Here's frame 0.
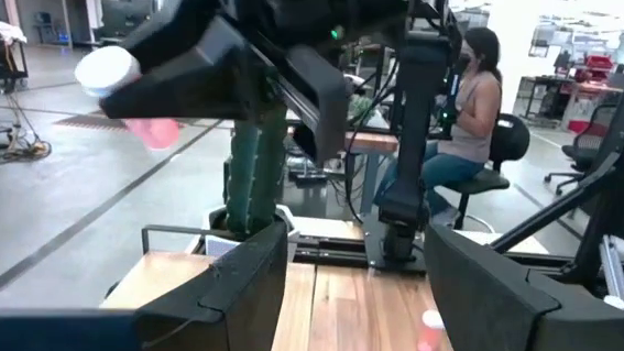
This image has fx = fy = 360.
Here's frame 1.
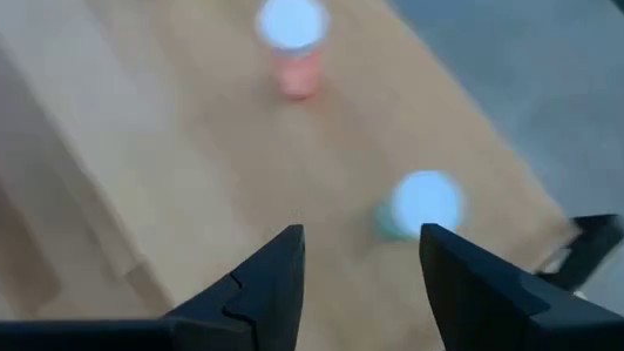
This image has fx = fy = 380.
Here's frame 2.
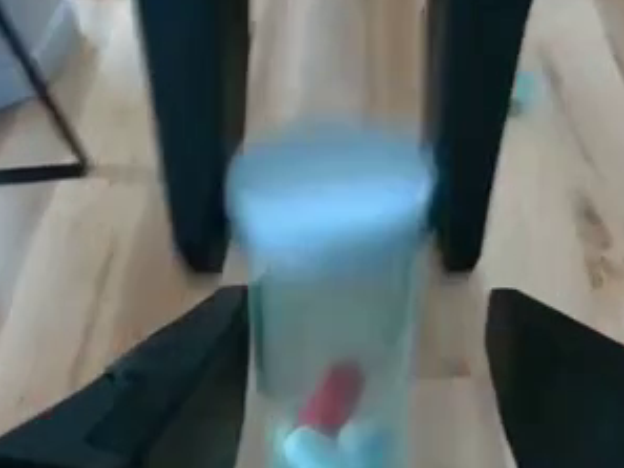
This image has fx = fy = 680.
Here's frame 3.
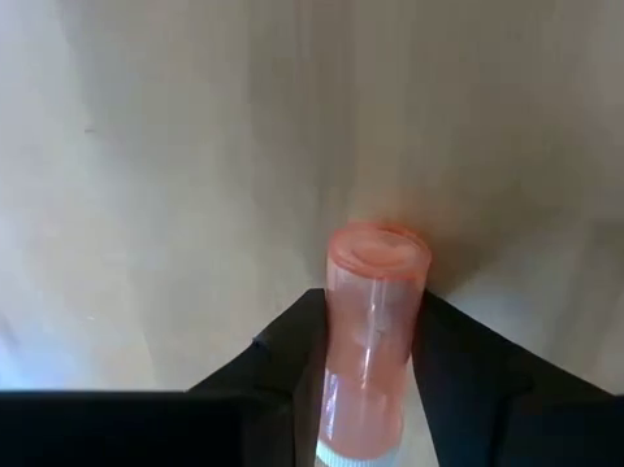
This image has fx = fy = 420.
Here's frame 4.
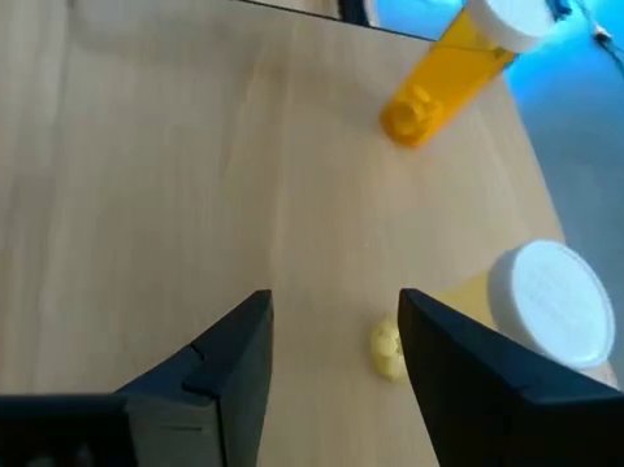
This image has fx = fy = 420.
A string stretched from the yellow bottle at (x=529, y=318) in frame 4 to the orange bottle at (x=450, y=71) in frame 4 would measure 0.10 m.
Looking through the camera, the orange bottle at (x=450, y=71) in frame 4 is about 0.14 m away.
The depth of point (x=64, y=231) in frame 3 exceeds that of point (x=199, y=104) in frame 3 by 0.03 m.
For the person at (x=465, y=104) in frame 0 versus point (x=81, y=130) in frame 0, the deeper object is point (x=81, y=130) in frame 0.
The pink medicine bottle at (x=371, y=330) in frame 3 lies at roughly 0.09 m from the camera.
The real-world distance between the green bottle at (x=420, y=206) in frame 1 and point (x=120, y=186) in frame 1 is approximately 0.16 m.
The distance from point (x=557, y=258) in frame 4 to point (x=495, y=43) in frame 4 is 0.07 m.
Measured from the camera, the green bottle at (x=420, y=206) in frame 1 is 0.14 m away.
